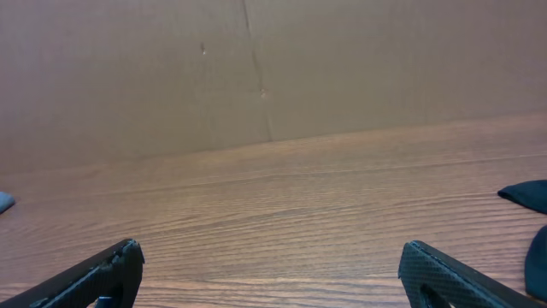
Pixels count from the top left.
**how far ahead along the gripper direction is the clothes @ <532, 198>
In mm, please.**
Approximately 206mm.

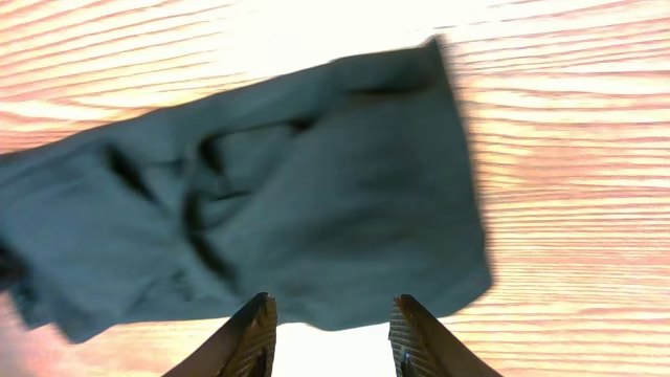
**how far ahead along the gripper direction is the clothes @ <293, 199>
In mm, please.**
Approximately 142mm.

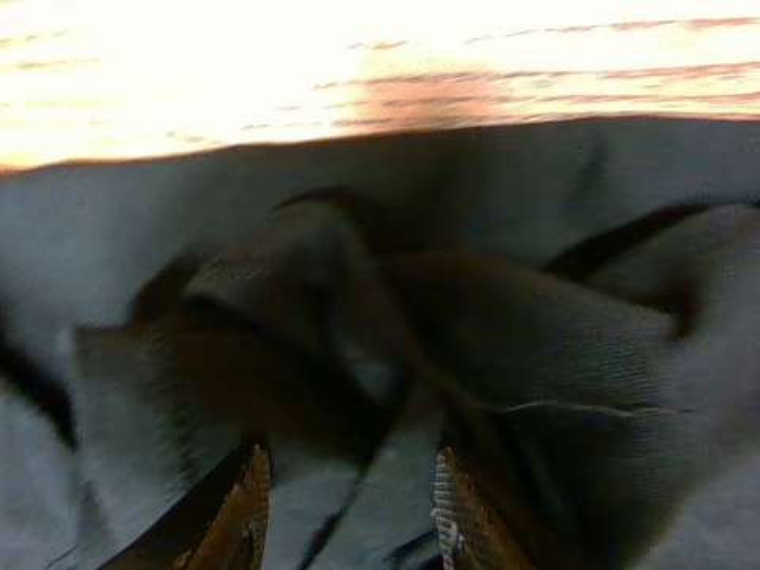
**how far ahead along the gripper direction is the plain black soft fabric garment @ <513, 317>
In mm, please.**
Approximately 37mm.

